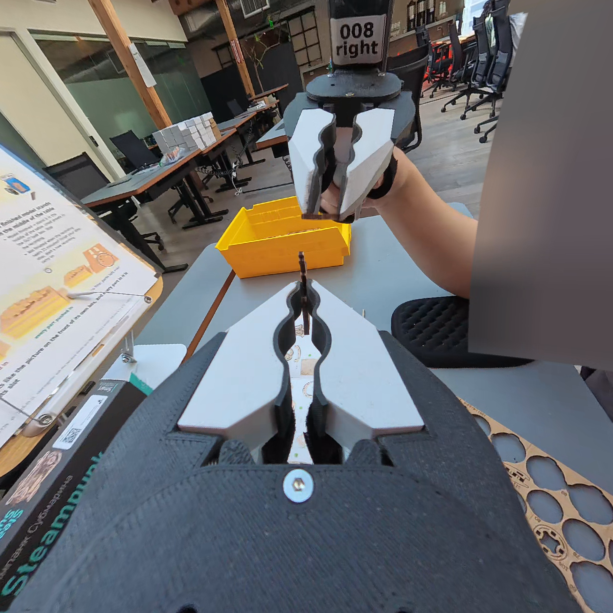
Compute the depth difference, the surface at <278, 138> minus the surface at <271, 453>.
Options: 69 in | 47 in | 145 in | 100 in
47 in
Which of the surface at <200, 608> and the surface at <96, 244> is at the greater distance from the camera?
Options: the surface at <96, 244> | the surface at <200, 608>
the surface at <96, 244>
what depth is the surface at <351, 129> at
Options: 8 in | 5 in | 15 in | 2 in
8 in
